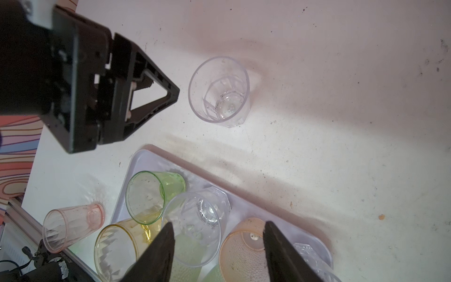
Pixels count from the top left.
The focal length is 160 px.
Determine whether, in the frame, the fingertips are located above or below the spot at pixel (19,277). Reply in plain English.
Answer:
The fingertips appear above the spot at pixel (19,277) in the frame.
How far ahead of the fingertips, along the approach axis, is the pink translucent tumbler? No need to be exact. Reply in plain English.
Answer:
Counting only the direction the gripper points, the pink translucent tumbler is ahead of the jaw tips by 15 centimetres.
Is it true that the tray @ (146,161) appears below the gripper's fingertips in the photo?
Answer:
No.
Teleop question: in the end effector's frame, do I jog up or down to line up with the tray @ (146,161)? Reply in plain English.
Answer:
In the gripper's frame, pointing straight at the tray @ (146,161) requires the gripper to move down.
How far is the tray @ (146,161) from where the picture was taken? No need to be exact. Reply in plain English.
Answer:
The depth of the tray is 34 centimetres.
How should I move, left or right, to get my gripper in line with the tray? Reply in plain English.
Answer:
The tray lies to the gripper's left.
